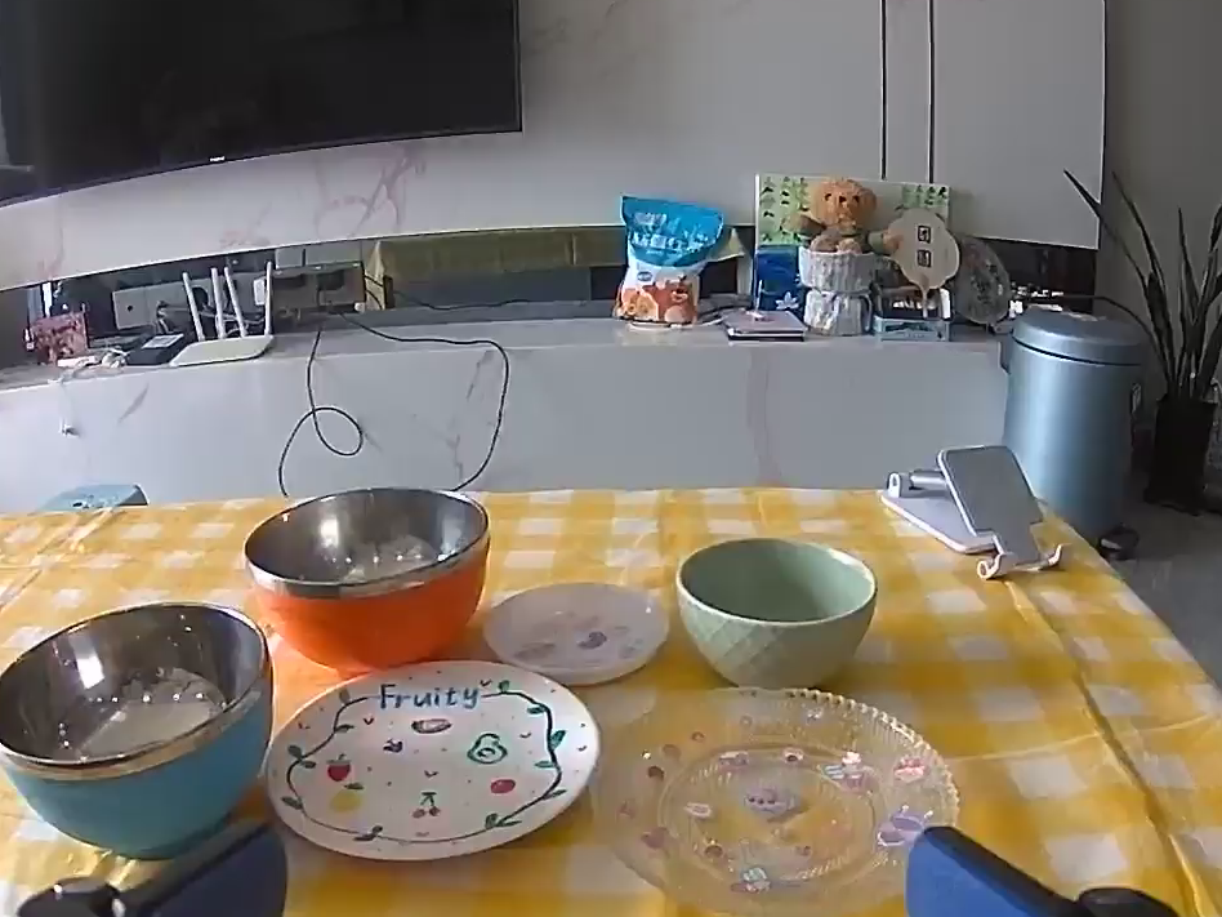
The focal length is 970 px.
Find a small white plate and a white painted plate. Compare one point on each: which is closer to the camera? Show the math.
Small white plate: at (575, 632), depth ~ 52.4 cm
White painted plate: at (424, 760), depth ~ 41.8 cm
Depths: 41.8 < 52.4
Closer: white painted plate
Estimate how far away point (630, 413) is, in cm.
171.2
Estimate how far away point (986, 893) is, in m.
0.097
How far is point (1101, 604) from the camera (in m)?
0.543
